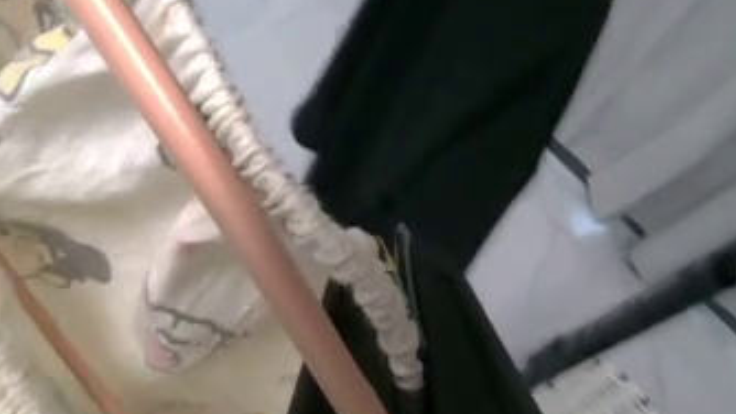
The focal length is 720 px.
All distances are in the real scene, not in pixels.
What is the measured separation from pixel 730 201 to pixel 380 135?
896 millimetres

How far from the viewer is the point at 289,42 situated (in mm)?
1479

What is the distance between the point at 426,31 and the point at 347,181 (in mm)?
190

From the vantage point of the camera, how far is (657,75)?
1276 mm

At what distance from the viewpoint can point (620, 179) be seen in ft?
4.666

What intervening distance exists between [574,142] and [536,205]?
0.507 ft

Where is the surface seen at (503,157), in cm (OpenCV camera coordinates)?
(7.8, -2.8, 42.5)

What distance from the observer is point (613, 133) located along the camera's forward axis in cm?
140.7

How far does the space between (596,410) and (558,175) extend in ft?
2.397

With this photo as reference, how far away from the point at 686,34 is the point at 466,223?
0.907 meters

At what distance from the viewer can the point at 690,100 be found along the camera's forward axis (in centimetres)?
125.2

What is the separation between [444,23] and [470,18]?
48 millimetres

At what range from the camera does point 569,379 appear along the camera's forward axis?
855 millimetres

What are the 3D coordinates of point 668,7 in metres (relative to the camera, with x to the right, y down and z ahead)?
(0.479, -0.316, 1.197)

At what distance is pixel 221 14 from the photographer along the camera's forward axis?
57.71 inches

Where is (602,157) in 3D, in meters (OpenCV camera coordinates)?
(0.464, -0.096, 1.457)

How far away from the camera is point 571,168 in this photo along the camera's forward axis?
1.519m

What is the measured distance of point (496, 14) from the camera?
45.2 cm
